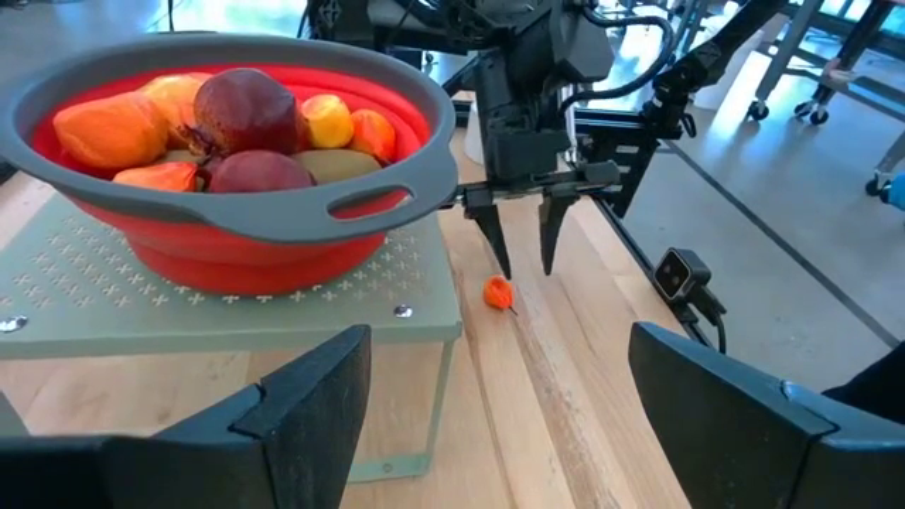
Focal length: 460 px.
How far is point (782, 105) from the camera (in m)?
3.74
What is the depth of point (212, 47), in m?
0.28
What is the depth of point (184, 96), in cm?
23.3
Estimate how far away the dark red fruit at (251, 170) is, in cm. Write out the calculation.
Real size ≈ 3.6 cm
Endpoints: (212, 172), (302, 169)
Size in the image = √((302 - 212)² + (172 - 169)²) = 90 px
Distance = focal length · real size / size in the image = 460 · 3.6 / 90 = 18.4 cm
